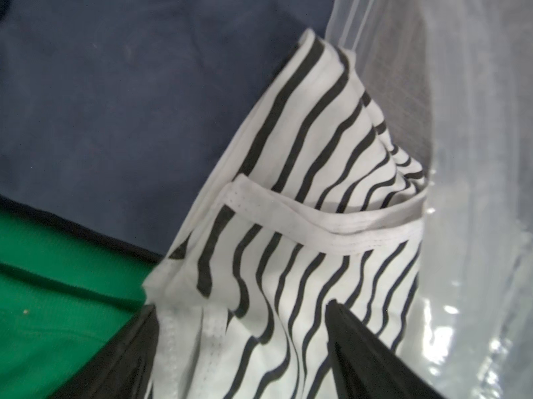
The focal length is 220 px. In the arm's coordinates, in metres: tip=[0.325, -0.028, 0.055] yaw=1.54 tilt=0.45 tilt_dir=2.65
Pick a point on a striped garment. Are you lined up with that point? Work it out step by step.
Striped garment: at (300, 231)
Where the gripper would land: (223, 287)
Offset right in the picture ~ 0.046 m
Offset up in the picture ~ 0.027 m
Picture right, in the arm's axes = (cos(yaw), sin(yaw)) = (cos(1.54), sin(1.54)) = (0.031, 1.000)
Picture up, in the arm's axes = (-sin(yaw), cos(yaw)) = (-1.000, 0.031)
Move = offset right * picture right + offset up * picture up = 0.046 * (0.031, 1.000) + 0.027 * (-1.000, 0.031) = (-0.026, 0.047) m
Target = tip + move = (0.325, -0.028) + (-0.026, 0.047) = (0.299, 0.019) m
Distance to move = sqrt((-0.026)**2 + 0.047**2) = 0.054 m
Lined up (within 0.02 m)? 0.054 >= 0.02, so no
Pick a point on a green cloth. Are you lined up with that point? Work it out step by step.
Green cloth: at (25, 297)
Where the gripper would land: (223, 287)
Offset right in the picture ~ -0.092 m
Offset up in the picture ~ 0.007 m (as if seen from straight overhead; perspective puts the point's pixel below the landing spot)
Picture right, in the arm's axes = (cos(yaw), sin(yaw)) = (cos(1.54), sin(1.54)) = (0.031, 1.000)
Picture up, in the arm's axes = (-sin(yaw), cos(yaw)) = (-1.000, 0.031)
Move = offset right * picture right + offset up * picture up = -0.092 * (0.031, 1.000) + 0.007 * (-1.000, 0.031) = (-0.010, -0.092) m
Target = tip + move = (0.325, -0.028) + (-0.010, -0.092) = (0.315, -0.120) m
Distance to move = sqrt((-0.010)**2 + (-0.092)**2) = 0.093 m
Lined up (within 0.02 m)? 0.093 >= 0.02, so no
